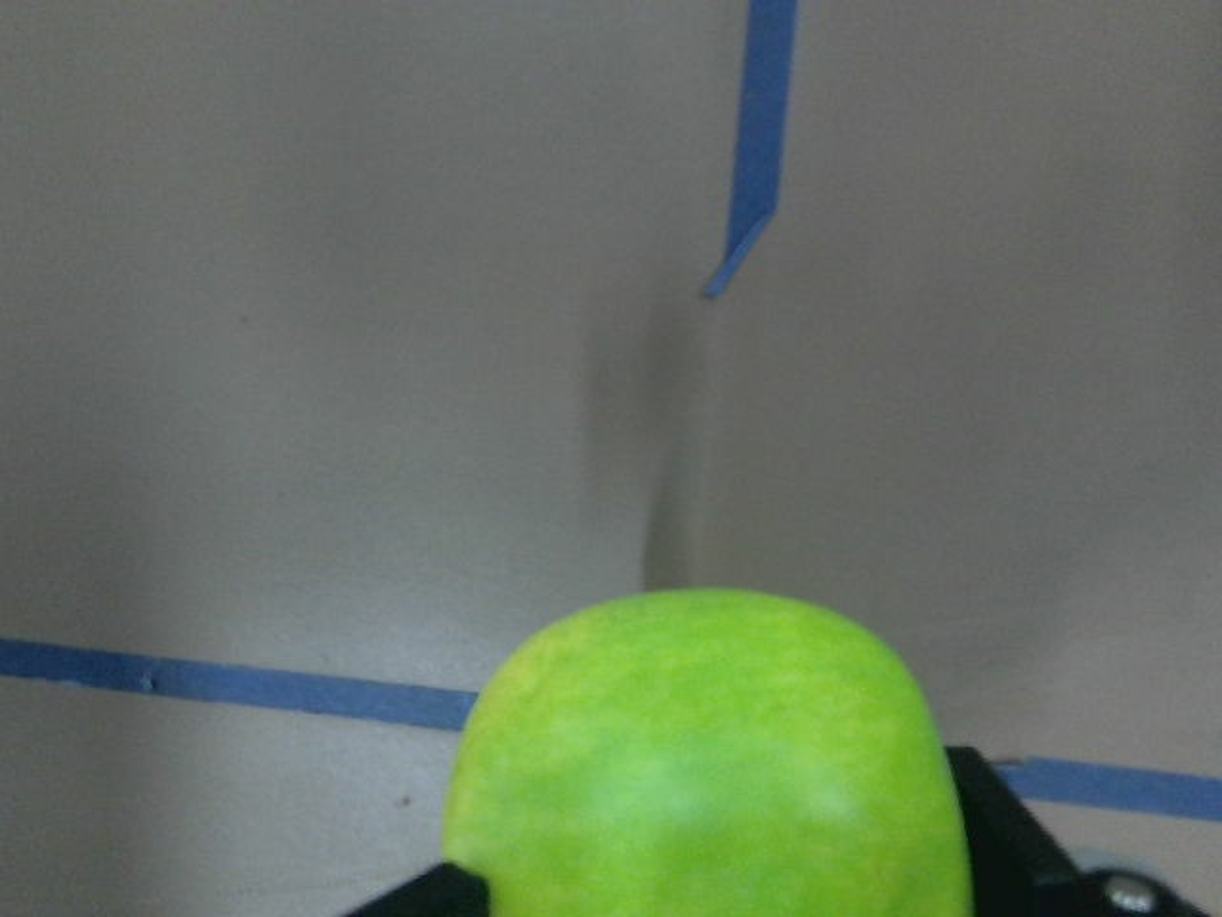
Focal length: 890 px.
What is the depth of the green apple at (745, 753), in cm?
14.3
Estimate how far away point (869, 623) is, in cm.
22.3
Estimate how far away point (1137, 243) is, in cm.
20.5
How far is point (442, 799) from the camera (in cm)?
24.4
